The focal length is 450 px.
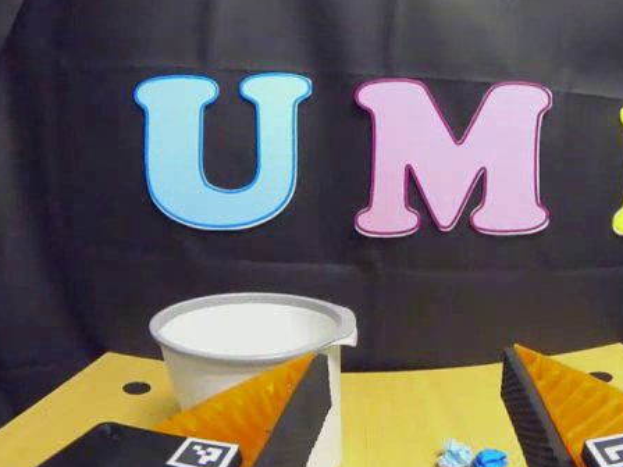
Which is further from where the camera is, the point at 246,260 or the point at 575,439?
the point at 246,260

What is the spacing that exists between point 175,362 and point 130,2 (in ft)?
2.420

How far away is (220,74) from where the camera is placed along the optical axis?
2.363 feet

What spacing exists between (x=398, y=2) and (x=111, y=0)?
56.6 cm

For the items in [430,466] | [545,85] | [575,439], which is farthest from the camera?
[545,85]

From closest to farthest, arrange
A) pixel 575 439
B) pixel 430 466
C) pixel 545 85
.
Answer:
pixel 575 439
pixel 430 466
pixel 545 85

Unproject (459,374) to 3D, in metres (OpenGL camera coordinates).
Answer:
(0.253, -0.296, -0.738)

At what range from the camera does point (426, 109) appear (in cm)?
69.8

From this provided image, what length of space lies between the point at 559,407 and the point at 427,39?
748mm

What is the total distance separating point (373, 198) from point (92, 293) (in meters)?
0.584

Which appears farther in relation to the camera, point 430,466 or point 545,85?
point 545,85

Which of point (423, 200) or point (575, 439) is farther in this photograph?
point (423, 200)

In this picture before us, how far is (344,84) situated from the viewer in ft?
2.322

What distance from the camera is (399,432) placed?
57.7 cm

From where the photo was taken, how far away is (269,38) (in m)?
0.705

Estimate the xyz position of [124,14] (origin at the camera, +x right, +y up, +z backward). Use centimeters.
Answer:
(-38.7, 45.4, -71.5)

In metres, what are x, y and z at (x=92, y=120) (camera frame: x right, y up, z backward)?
(-0.424, 0.224, -0.749)

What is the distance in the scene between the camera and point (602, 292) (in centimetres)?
72.8

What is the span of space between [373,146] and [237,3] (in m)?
0.390

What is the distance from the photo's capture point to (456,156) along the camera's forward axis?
70.5cm

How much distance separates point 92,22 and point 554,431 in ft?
3.150

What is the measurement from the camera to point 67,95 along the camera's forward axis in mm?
746

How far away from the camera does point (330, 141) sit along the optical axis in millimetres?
723
